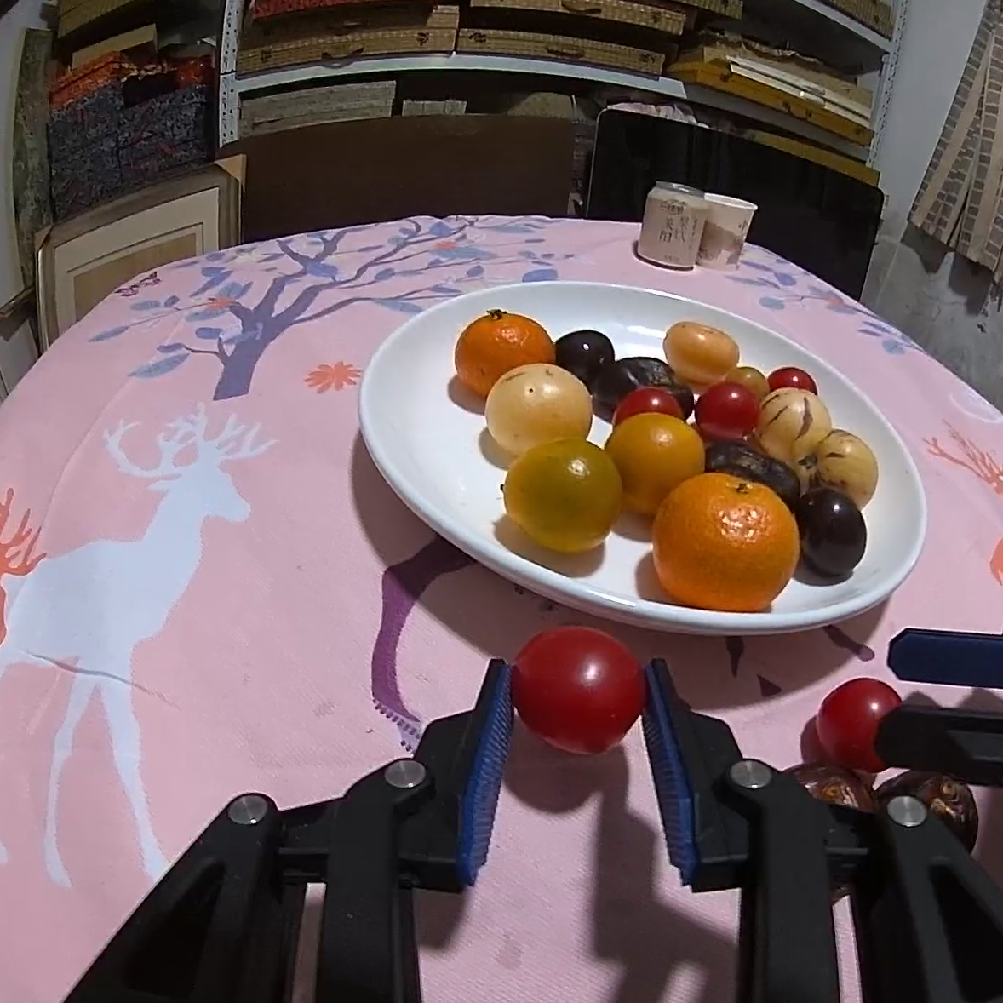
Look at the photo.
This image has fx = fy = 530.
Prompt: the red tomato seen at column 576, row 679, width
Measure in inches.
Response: My estimate is 1 in.

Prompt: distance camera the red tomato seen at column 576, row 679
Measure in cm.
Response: The camera is 11 cm from the red tomato seen at column 576, row 679.

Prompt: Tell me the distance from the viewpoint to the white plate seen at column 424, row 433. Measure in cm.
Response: 21 cm.

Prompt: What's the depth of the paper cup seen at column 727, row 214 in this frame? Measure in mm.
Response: 469 mm or so.

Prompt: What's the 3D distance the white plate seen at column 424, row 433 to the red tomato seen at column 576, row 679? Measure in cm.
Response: I'd say 14 cm.

